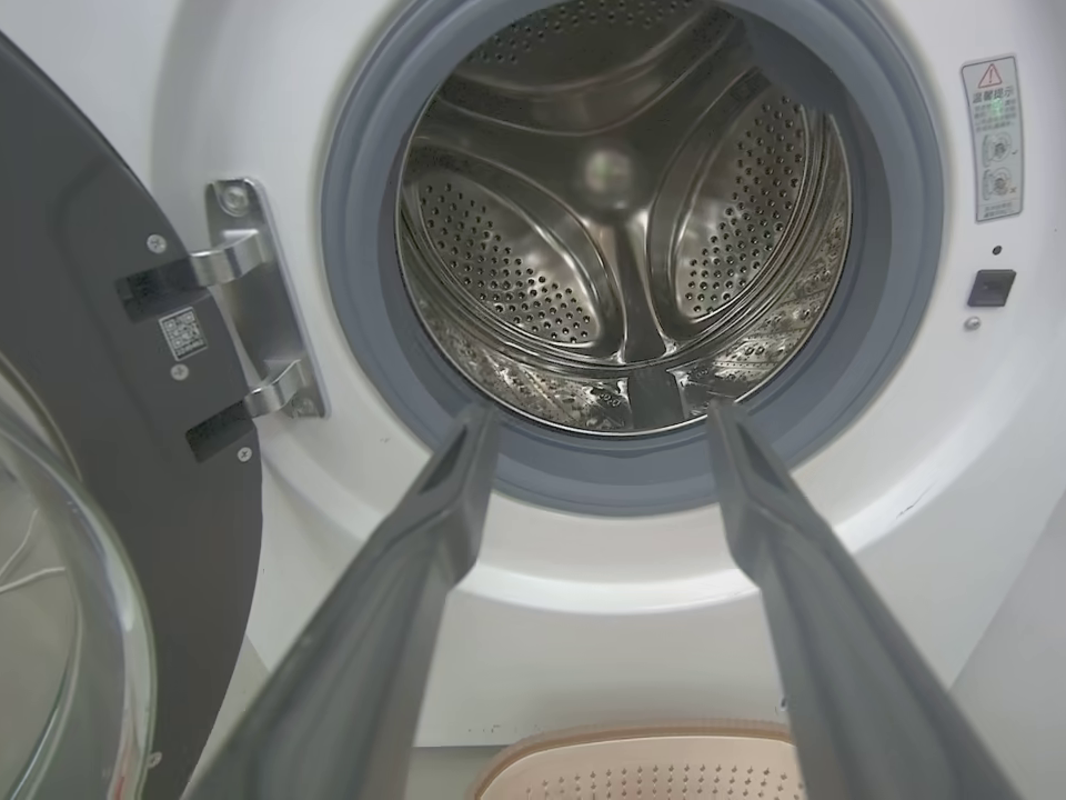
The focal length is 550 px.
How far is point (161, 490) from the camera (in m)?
0.251
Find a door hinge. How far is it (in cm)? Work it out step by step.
Position in the image: (235, 268)
Opposite edges: (212, 182), (280, 410)
Size in the image = √((280 - 212)² + (410 - 182)²) = 238 px
True size ≈ 12.4 cm
Distance = focal length × true size / size in the image = 550 × 12.4 / 238 = 28.7 cm
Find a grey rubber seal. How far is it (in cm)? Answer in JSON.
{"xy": [576, 473], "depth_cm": 39.9}
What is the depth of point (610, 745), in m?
0.432
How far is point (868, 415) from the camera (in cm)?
36.7
